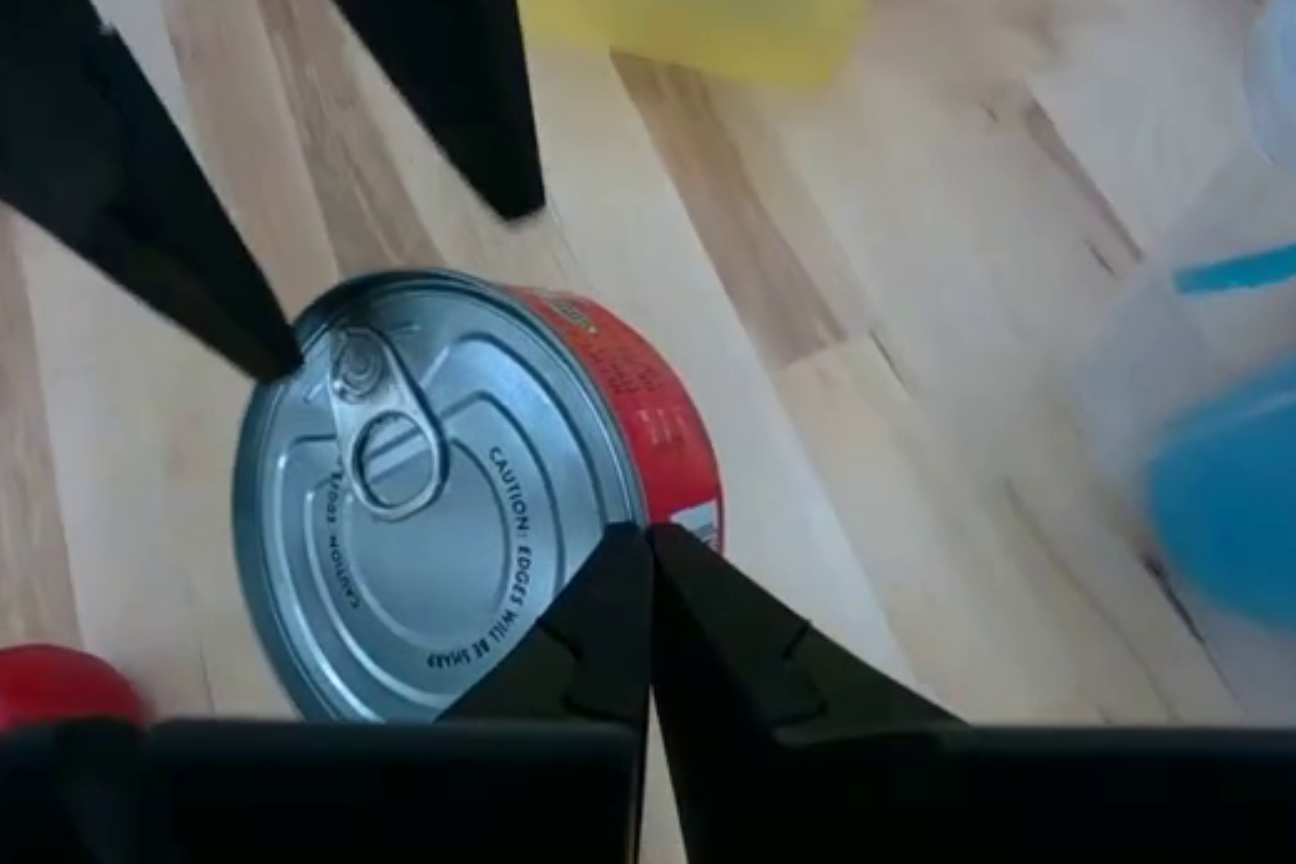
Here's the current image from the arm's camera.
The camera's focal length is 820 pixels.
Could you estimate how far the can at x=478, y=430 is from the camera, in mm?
126 millimeters
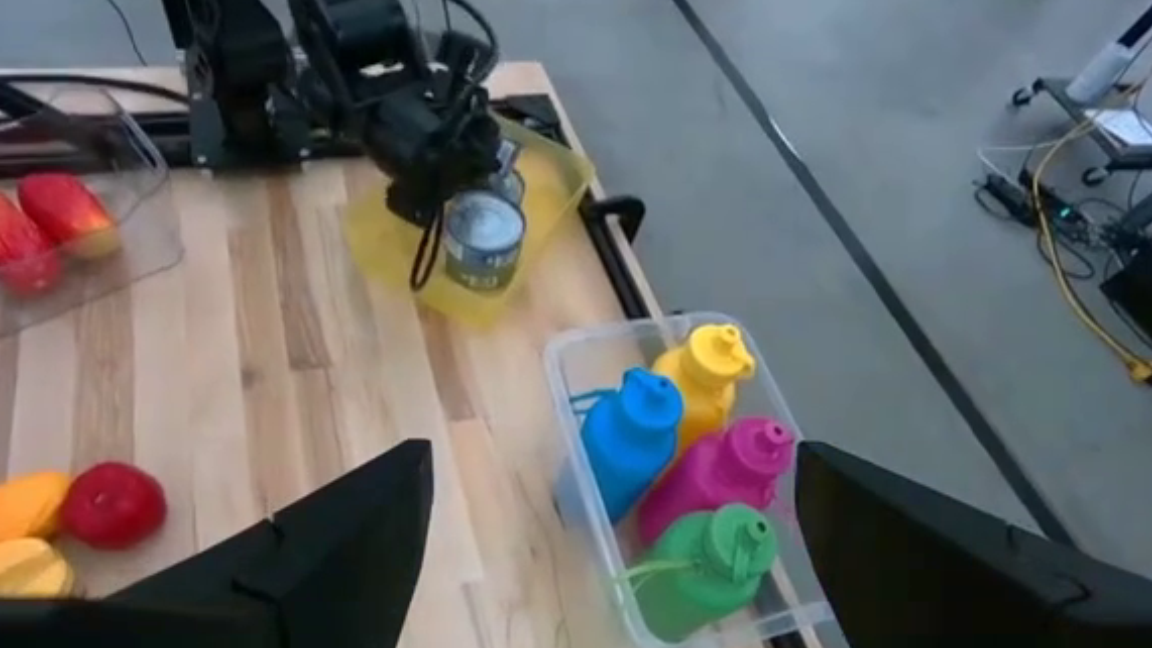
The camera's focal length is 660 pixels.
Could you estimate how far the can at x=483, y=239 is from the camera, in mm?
681 millimeters
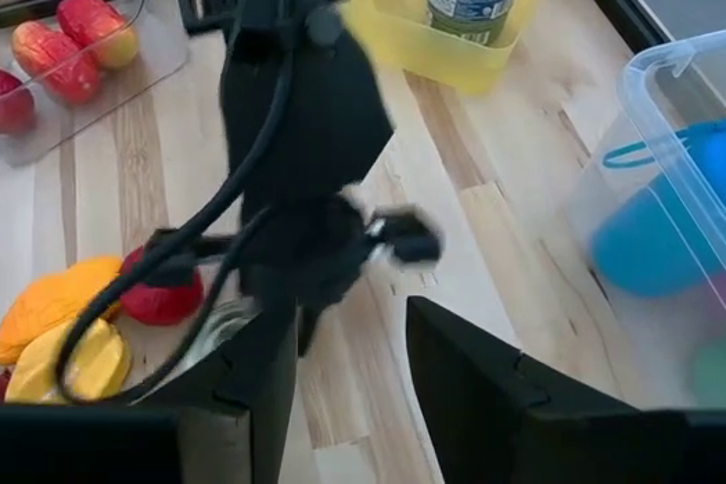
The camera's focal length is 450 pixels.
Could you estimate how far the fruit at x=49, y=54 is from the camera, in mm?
454 millimeters
